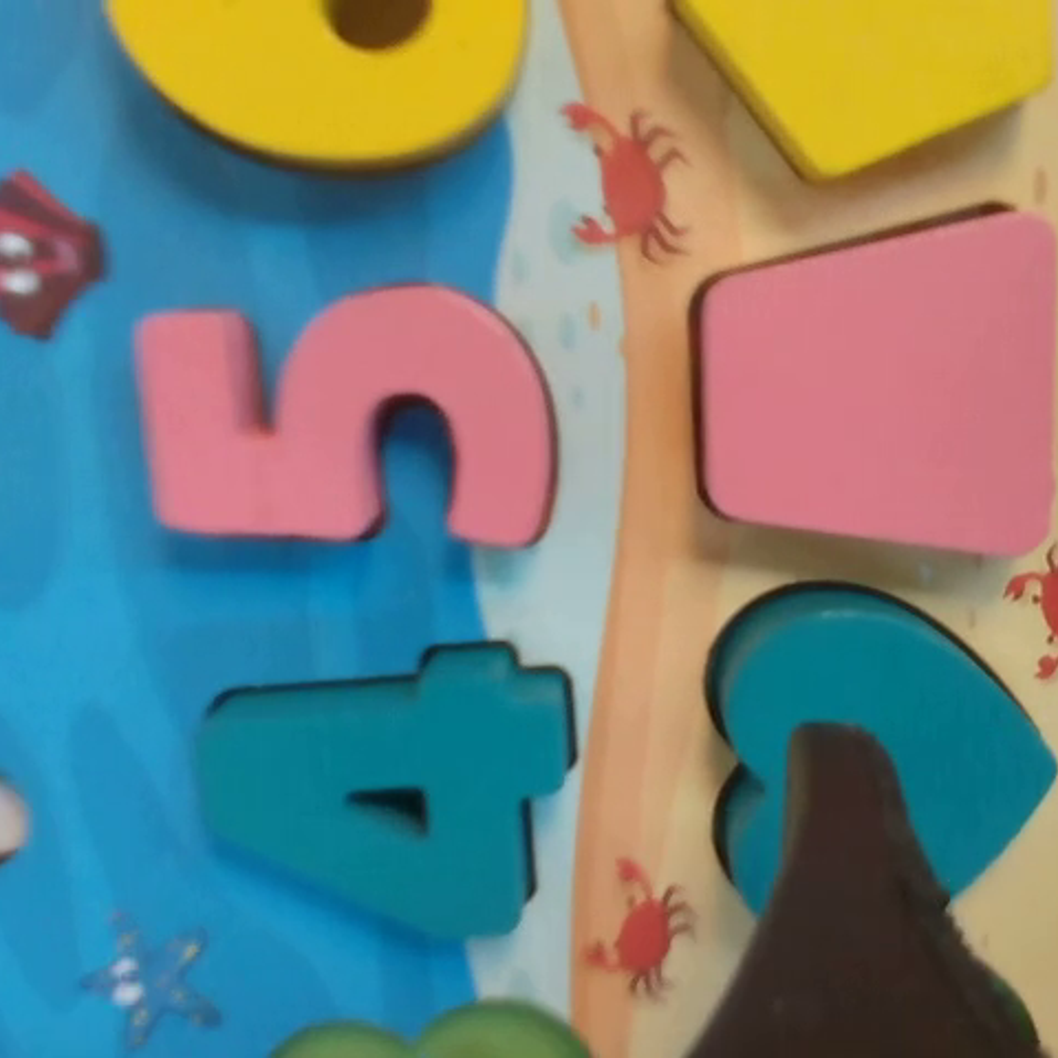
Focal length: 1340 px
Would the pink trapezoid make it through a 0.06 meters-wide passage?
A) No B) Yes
B)
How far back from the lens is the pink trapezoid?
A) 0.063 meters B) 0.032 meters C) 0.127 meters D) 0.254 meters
C)
